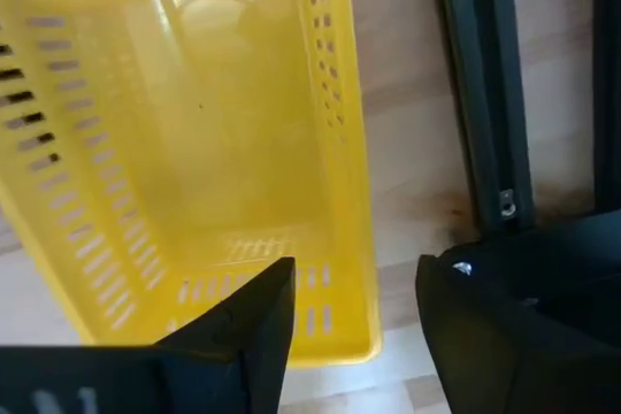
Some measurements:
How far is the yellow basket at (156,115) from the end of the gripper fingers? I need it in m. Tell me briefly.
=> Approximately 0.112 m.
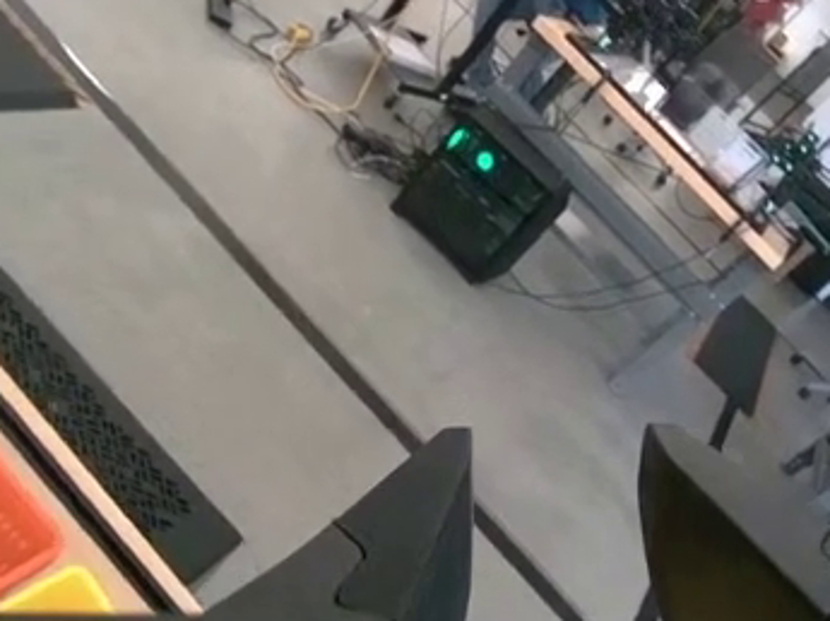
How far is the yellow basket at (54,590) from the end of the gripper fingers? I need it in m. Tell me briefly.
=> Approximately 0.420 m.
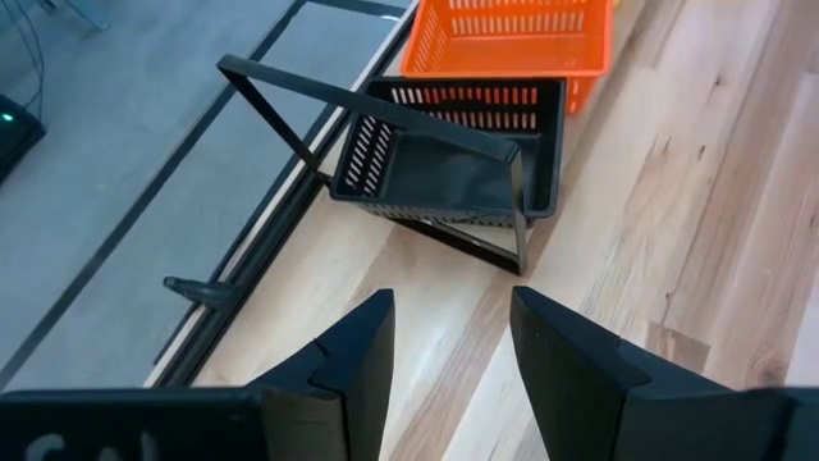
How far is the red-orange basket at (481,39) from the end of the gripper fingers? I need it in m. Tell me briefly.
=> Approximately 0.363 m.
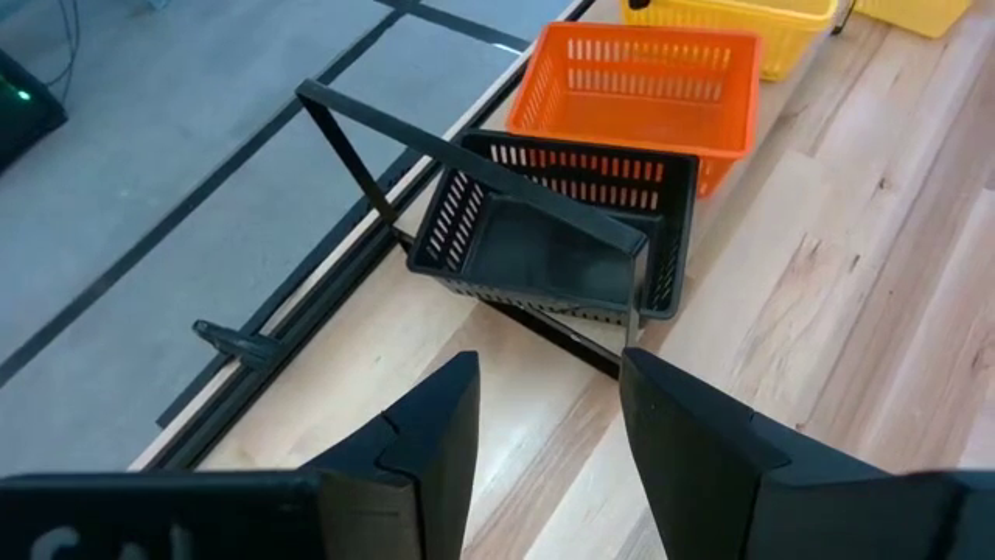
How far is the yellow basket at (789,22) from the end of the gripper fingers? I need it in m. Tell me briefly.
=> Approximately 0.372 m.
